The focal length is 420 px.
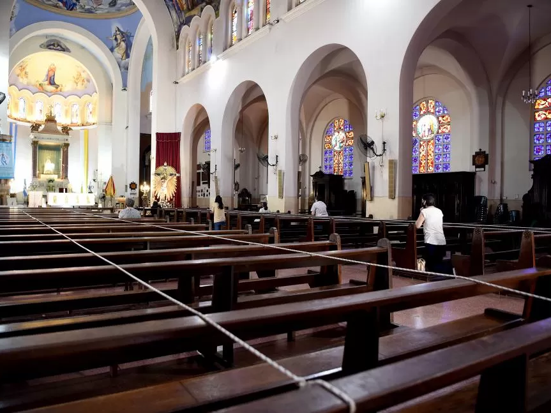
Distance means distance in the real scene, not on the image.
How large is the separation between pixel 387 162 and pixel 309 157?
35.1 ft

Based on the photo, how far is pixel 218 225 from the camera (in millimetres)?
9731

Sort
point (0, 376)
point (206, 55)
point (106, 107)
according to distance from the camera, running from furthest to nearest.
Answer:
point (106, 107), point (206, 55), point (0, 376)

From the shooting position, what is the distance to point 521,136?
43.5ft

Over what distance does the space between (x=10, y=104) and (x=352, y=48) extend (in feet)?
79.2

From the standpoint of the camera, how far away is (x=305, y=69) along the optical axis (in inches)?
481

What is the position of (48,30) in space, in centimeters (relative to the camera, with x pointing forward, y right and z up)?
(2271, -1247, 970)

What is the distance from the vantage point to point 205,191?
1895cm

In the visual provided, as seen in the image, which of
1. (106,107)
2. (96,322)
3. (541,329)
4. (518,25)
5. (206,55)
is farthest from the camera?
(106,107)

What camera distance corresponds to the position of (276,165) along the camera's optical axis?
1296 cm

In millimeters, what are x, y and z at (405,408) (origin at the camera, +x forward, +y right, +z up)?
(1527, 472, -734)

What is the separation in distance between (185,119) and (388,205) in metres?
12.1

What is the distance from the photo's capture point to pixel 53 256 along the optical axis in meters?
2.52

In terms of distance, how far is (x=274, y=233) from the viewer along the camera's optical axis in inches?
162

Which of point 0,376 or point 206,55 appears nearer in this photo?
point 0,376

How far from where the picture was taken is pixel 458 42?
40.8 ft

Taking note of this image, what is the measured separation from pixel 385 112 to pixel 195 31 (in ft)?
37.9

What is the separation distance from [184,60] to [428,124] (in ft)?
36.5

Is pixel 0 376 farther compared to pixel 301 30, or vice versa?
pixel 301 30

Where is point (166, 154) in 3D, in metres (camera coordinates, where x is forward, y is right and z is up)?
(19.22, -5.03, 2.42)

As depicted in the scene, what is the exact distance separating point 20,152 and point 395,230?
26942 millimetres

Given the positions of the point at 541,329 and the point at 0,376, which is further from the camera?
the point at 0,376

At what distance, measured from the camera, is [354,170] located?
59.0 ft
